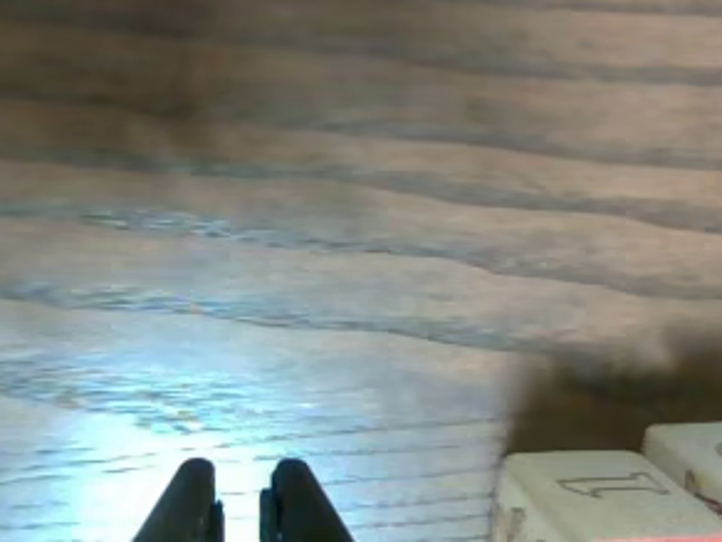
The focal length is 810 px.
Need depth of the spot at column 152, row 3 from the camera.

12.3 centimeters

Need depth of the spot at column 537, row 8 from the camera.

14.2 centimeters

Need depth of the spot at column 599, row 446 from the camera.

17.0 centimeters

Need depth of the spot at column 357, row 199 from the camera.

14.2 centimeters

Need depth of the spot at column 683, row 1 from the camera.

15.0 centimeters

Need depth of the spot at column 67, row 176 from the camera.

12.7 centimeters

